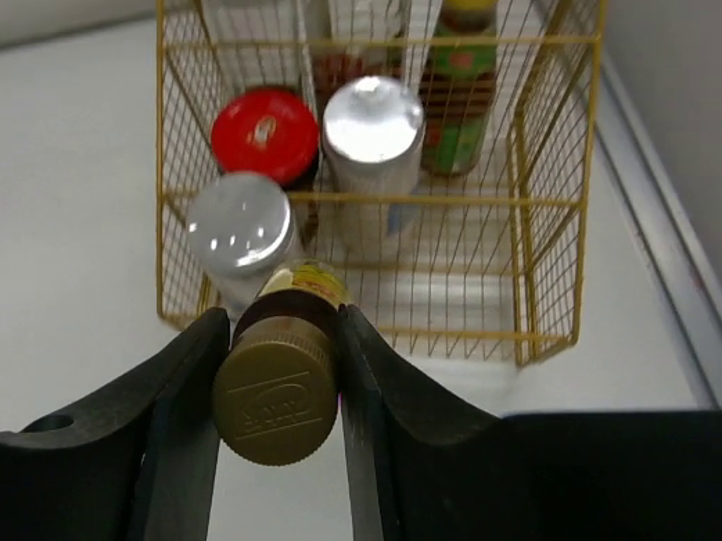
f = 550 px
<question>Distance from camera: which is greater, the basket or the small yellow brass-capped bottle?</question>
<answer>Probably the basket.</answer>
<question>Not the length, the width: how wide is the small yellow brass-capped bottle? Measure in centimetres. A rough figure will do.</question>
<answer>It measures about 2 centimetres.</answer>
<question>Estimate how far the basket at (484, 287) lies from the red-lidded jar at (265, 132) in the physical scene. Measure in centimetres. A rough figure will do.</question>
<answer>It's about 23 centimetres.</answer>
